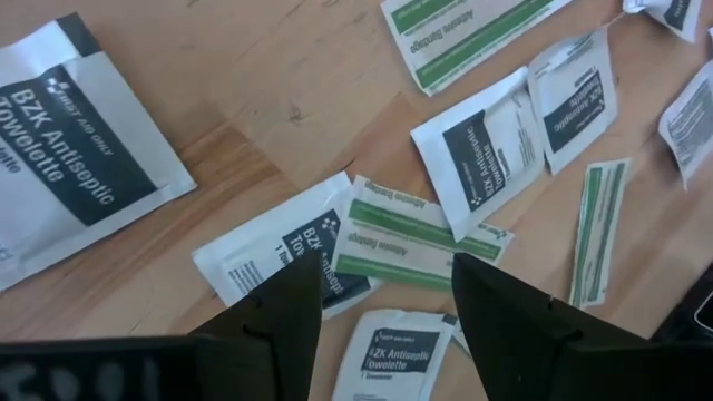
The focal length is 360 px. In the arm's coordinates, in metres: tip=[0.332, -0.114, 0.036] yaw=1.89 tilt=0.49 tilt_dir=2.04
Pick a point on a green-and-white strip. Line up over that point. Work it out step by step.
Green-and-white strip: pixel (396, 238)
Where the gripper would land: (354, 239)
Error right in the image ≈ 0.017 m
Error up in the image ≈ -0.002 m
Image right, in the arm's axes = (cos(yaw), sin(yaw)) = (cos(1.89), sin(1.89)) = (-0.314, 0.949)
Image up, in the arm's axes = (-sin(yaw), cos(yaw)) = (-0.949, -0.314)
Move = error right × image right + error up × image up = 0.017 × (-0.314, 0.949) + (-0.002) × (-0.949, -0.314) = (-0.003, 0.017) m
Goal = tip + move = (0.332, -0.114) + (-0.003, 0.017) = (0.329, -0.097) m
Distance to move = √((-0.003)² + 0.017²) = 0.017 m
Already lined up (within 0.02 m)? 0.017 < 0.02, so yes
